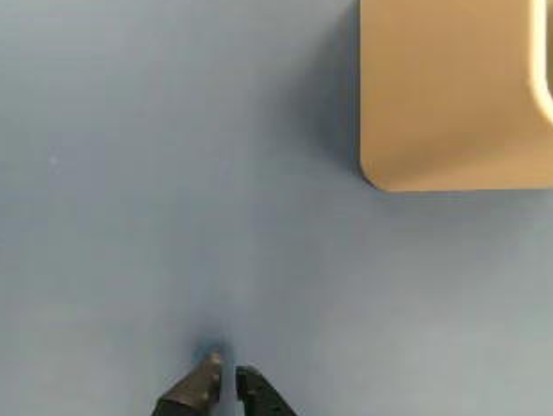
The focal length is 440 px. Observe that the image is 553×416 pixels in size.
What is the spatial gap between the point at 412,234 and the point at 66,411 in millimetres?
140

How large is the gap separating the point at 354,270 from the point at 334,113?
0.184 ft

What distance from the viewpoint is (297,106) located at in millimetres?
165

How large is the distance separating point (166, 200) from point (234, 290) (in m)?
0.040

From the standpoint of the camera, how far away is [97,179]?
0.150m

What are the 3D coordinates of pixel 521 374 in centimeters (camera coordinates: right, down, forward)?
(8.8, 6.2, 16.8)

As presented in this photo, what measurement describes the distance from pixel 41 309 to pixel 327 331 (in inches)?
4.05

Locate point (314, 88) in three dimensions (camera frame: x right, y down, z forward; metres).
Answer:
(0.012, -0.041, 0.167)

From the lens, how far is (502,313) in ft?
0.556

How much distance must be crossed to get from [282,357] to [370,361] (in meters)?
0.032

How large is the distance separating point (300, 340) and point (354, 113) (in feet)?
0.272

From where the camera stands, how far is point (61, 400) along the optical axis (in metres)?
0.139

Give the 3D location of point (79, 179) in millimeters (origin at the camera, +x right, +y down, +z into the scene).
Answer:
(-70, -10, 149)

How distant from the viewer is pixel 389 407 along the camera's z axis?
15.9 cm

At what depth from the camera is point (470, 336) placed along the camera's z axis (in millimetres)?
167

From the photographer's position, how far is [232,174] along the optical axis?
0.521 feet

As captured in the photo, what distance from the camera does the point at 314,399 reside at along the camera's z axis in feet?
0.508

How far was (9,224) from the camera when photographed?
143 mm
